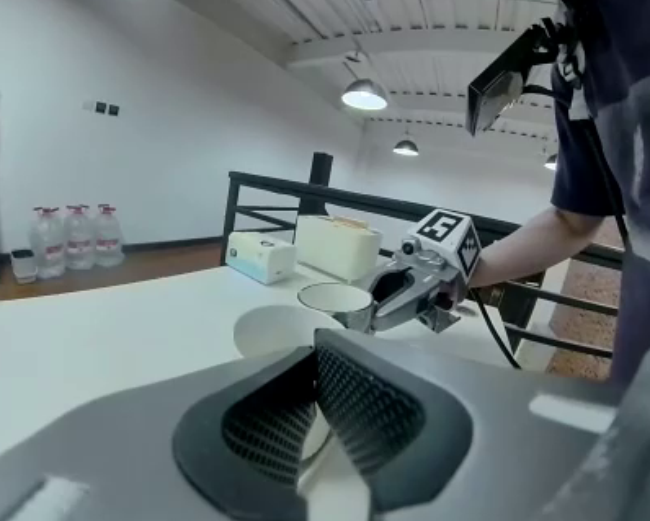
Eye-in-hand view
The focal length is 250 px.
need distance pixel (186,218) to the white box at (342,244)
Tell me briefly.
About 2290 millimetres apart.
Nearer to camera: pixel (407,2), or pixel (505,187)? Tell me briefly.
Looks like pixel (407,2).
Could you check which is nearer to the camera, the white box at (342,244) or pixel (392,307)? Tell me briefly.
Should be pixel (392,307).
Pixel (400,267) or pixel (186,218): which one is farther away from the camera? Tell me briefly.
Pixel (186,218) is the farther one.
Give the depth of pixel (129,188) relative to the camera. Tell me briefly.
I'd say 1719 millimetres.
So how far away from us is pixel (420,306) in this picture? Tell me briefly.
291 millimetres from the camera.
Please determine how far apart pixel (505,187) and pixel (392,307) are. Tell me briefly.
Roughly 4906 millimetres.
